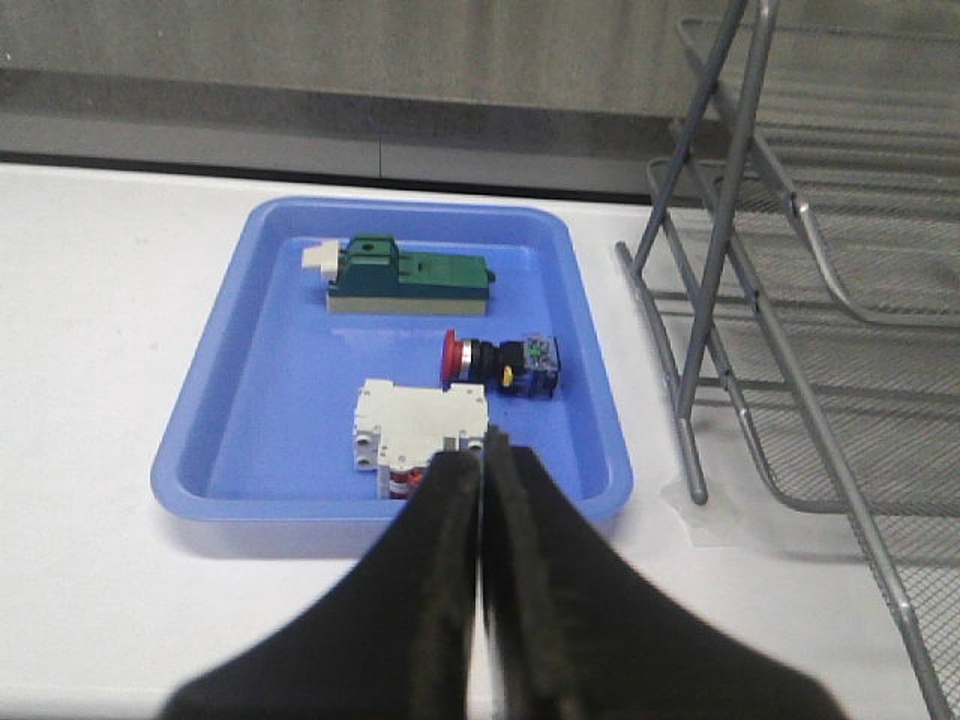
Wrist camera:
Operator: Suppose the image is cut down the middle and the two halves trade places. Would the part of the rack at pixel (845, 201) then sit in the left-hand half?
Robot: yes
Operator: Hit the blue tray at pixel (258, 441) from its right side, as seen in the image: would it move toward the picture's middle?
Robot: no
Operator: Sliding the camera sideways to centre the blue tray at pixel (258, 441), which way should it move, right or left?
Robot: left
